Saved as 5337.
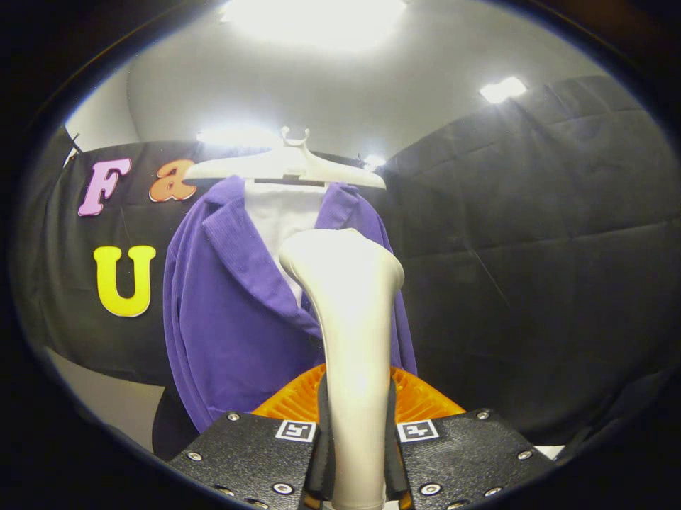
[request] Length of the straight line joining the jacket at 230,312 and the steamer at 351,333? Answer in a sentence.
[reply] Measured point to point, the jacket at 230,312 and the steamer at 351,333 are 21.6 cm apart.
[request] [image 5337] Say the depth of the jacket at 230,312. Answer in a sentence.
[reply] The jacket at 230,312 lies at roughly 27.0 cm from the camera.
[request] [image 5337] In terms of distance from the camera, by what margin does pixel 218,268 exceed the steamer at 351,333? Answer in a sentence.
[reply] How much farther pixel 218,268 is than the steamer at 351,333 from the camera: 16.1 cm.
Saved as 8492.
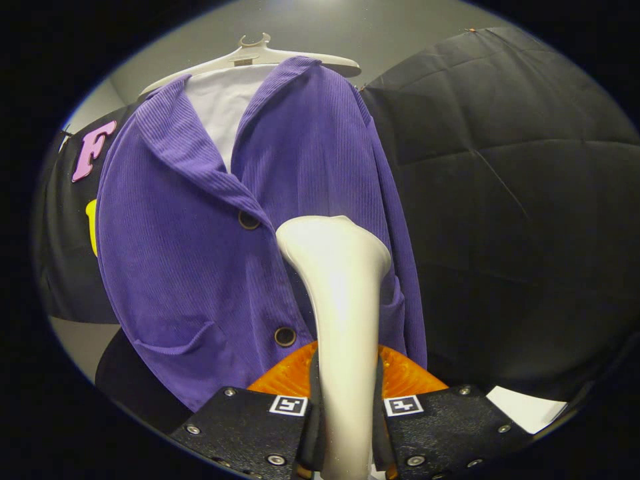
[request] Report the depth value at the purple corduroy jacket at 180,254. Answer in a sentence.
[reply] From the viewpoint of this photo, the purple corduroy jacket at 180,254 is 17.4 cm away.
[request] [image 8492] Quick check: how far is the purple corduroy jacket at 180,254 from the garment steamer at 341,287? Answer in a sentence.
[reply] The purple corduroy jacket at 180,254 and the garment steamer at 341,287 sit about 15.2 cm from each other.
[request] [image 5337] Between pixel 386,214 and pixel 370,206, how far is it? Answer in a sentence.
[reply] In the real scene, pixel 370,206 and pixel 386,214 are separated by 71.2 cm, point to point.
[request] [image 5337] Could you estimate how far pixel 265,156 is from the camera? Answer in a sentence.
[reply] The camera is separated from pixel 265,156 by 37.5 cm.
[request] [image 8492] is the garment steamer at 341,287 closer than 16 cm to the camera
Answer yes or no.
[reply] Yes.
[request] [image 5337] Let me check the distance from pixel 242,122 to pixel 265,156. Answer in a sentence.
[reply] Pixel 265,156 lies at a distance from pixel 242,122 of about 286.1 cm.
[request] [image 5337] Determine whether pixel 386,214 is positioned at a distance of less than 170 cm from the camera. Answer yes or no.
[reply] Yes.
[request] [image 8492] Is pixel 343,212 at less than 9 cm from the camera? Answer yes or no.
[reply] No.
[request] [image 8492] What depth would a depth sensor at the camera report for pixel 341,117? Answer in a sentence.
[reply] From where the picture was taken, pixel 341,117 is about 21.6 cm away.
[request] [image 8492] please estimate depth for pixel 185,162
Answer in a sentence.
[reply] The depth of pixel 185,162 is 15.4 cm.
